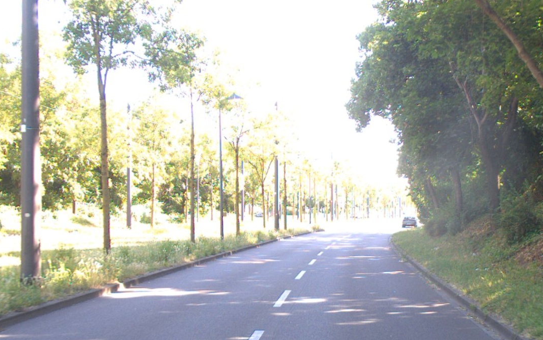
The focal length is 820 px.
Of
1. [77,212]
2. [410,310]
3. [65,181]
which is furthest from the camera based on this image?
[77,212]

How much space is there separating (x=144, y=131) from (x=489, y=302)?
5166 cm

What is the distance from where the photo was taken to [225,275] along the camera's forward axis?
68.7ft

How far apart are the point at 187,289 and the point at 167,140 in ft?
152

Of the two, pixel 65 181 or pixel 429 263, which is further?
pixel 65 181

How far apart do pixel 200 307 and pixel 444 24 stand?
20.9 feet

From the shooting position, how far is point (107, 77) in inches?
789

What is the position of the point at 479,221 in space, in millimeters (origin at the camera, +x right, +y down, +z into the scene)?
(8041, 1877, 30916)

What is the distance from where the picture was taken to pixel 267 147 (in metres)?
49.3

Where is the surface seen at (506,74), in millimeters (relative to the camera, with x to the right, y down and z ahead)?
(5158, -2000, 17663)

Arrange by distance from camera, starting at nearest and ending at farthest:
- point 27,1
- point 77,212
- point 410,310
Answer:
1. point 410,310
2. point 27,1
3. point 77,212

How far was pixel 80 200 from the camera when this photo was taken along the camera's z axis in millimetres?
72835

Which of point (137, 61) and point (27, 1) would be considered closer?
point (27, 1)

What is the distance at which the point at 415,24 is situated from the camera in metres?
14.8

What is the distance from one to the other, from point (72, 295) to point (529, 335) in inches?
312

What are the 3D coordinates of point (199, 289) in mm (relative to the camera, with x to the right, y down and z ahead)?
(-1490, 2363, 17094)

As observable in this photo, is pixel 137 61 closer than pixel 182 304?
No

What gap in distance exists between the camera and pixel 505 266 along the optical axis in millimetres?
17549

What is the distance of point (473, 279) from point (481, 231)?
12344 mm

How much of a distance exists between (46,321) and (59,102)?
29.8 metres

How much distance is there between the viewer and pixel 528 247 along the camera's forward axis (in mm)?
18444

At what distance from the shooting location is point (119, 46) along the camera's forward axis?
2137 cm

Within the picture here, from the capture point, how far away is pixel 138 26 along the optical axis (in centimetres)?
2098
